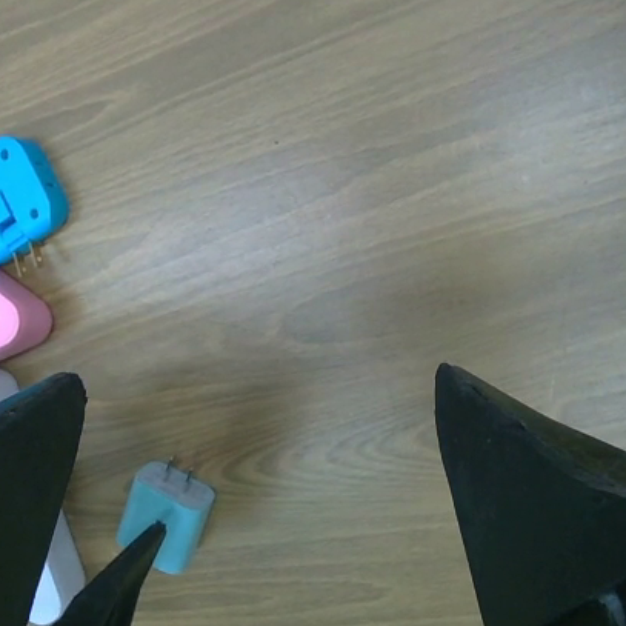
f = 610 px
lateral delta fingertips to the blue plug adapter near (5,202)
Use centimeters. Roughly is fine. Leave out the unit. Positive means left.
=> +14
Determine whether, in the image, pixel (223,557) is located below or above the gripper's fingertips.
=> Below.
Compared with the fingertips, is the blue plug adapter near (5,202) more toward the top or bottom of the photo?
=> Top.
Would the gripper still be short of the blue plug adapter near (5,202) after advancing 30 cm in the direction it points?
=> No.
